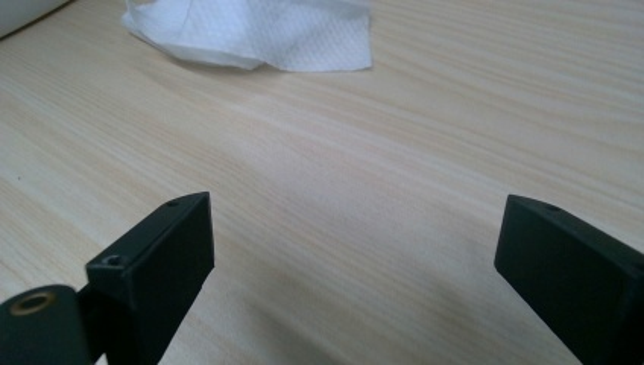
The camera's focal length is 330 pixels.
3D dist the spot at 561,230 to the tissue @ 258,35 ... 5.8 in
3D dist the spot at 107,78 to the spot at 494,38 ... 8.3 in
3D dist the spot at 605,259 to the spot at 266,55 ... 5.9 in
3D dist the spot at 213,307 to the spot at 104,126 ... 4.2 in
